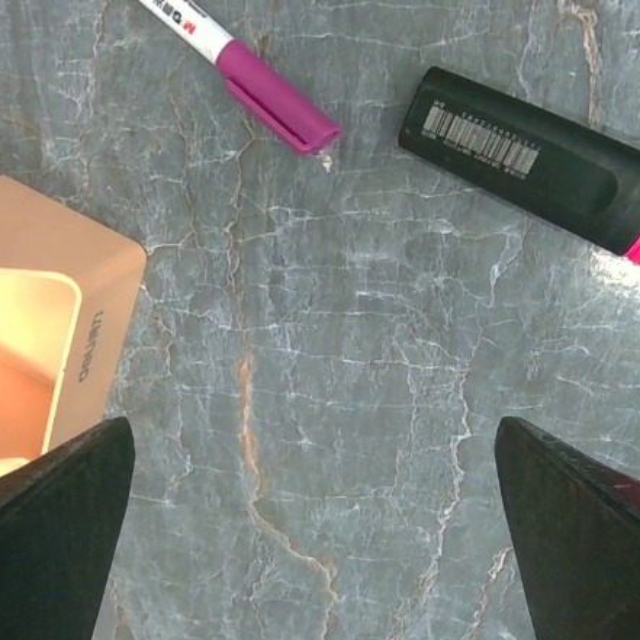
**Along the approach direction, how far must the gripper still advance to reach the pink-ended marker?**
Roughly 100 mm

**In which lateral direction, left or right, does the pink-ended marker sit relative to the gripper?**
Left

